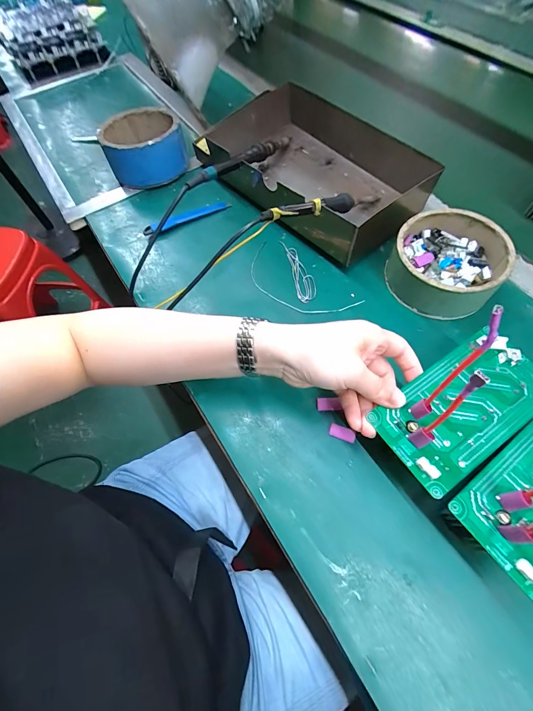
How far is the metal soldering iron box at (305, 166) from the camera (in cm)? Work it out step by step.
Edges: (225, 117), (394, 236)
True span ≈ 29.7 cm
Apparent span = √((394 - 225)² + (236 - 117)²) = 207 px
Focal length ≈ 320 px
Distance from the camera = focal length × true span / apparent span = 320 × 29.7 / 207 = 45.9 cm
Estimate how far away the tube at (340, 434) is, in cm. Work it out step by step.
Edges: (329, 428), (355, 438)
True span ≈ 2.8 cm
Apparent span = √((355 - 329)² + (438 - 428)²) = 28 px
Distance from the camera = focal length × true span / apparent span = 320 × 2.8 / 28 = 32.0 cm
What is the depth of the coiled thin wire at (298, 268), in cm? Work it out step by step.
Edges: (282, 241), (302, 303)
True span ≈ 8.4 cm
Apparent span = √((302 - 282)² + (303 - 241)²) = 65 px
Distance from the camera = focal length × true span / apparent span = 320 × 8.4 / 65 = 41.4 cm
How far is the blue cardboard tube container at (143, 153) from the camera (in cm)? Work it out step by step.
Edges: (97, 141), (185, 141)
True span ≈ 14.1 cm
Apparent span = 185 - 97 = 88 px
Distance from the camera = focal length × true span / apparent span = 320 × 14.1 / 88 = 51.3 cm
